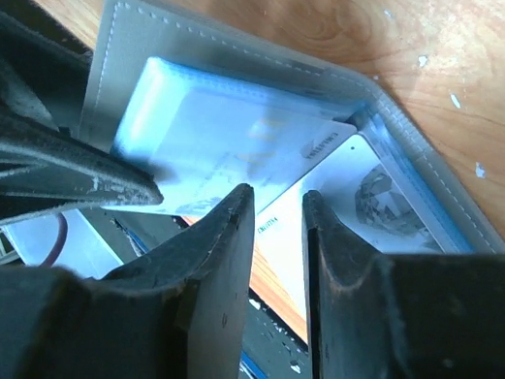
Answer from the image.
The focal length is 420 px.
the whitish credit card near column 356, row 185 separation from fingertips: 2.9 cm.
